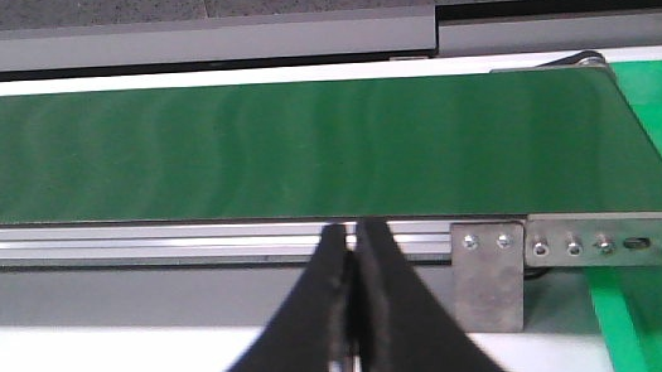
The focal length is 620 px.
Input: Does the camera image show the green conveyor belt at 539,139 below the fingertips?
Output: No.
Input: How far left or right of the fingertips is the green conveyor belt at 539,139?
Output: 0.103 m to the right.
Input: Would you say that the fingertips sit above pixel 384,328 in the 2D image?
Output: Yes.
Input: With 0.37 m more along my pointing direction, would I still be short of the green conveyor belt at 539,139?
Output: No.
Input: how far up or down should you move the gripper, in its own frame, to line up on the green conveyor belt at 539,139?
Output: 0.070 m down.
